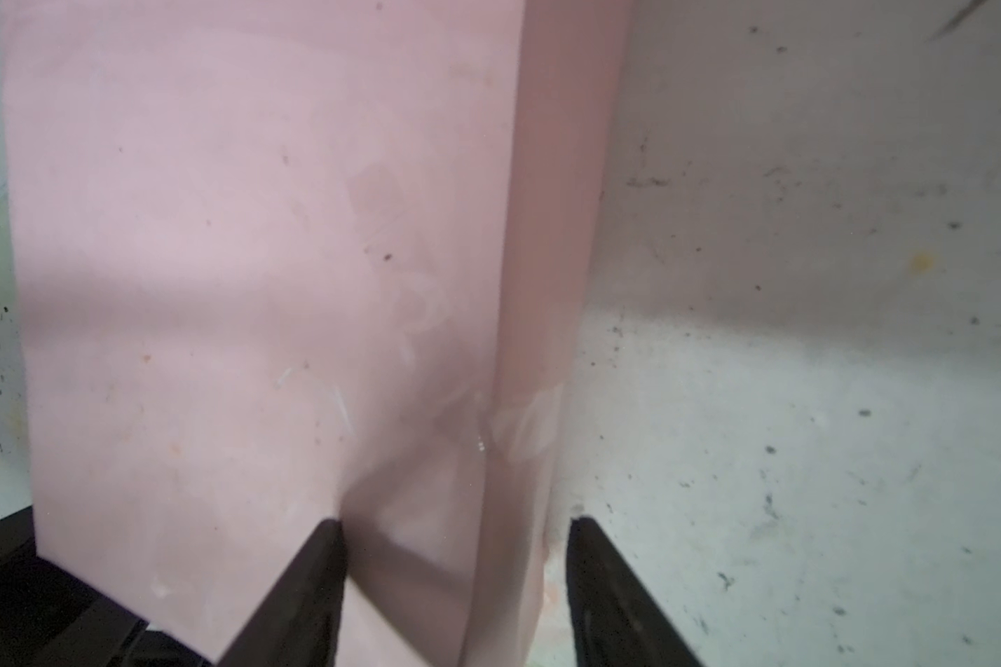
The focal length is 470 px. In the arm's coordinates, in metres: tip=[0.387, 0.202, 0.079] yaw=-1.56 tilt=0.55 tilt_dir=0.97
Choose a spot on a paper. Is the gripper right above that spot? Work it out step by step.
Paper: pixel (263, 195)
Going straight down, the gripper lands at: (452, 546)
Gap right in the picture ≈ -0.031 m
Gap up in the picture ≈ 0.065 m
Picture right, in the arm's axes = (cos(yaw), sin(yaw)) = (cos(-1.56), sin(-1.56)) = (0.011, -1.000)
Picture up, in the arm's axes = (-sin(yaw), cos(yaw)) = (1.000, 0.011)
Move = gap right × picture right + gap up × picture up = -0.031 × (0.011, -1.000) + 0.065 × (1.000, 0.011) = (0.065, 0.032) m
New position = tip + move = (0.387, 0.202) + (0.065, 0.032) = (0.452, 0.234) m
Distance to move = √(0.065² + 0.032²) = 0.072 m
Lined up (within 0.02 m)? 0.072 ≥ 0.02, so no
